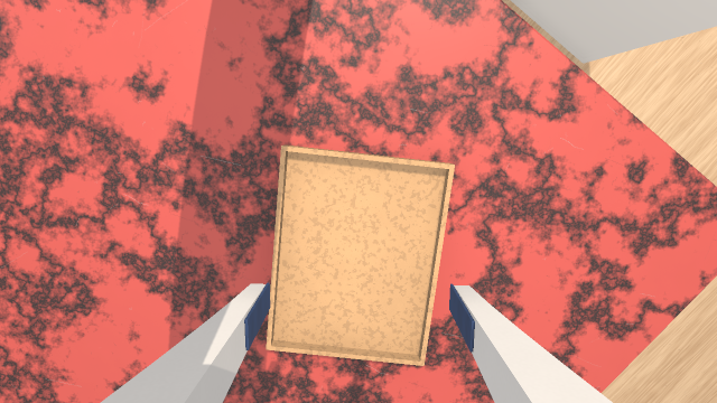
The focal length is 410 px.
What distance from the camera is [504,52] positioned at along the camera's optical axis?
12.06 inches

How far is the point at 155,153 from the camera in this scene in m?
0.322

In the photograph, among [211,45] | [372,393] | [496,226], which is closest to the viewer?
[211,45]

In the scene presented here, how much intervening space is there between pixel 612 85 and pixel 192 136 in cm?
98.2

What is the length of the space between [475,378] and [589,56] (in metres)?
0.823

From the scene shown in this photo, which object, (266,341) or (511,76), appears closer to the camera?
(511,76)

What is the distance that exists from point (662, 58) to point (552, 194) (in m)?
0.880

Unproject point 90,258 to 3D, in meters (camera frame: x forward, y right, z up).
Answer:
(0.338, -0.222, -0.047)

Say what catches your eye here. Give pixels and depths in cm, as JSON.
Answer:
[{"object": "tray", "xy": [356, 254], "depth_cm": 33.3}]

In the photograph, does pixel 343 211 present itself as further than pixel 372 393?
No

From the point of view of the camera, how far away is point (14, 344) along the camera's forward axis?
0.352 metres

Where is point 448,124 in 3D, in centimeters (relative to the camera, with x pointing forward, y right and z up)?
(31.6, 7.0, 5.9)

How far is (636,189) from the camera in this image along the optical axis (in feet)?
1.066

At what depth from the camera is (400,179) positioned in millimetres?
321

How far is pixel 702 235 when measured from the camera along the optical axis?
0.331 meters

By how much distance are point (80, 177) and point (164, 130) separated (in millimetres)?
79

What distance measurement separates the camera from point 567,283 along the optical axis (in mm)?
340

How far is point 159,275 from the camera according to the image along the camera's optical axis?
340mm
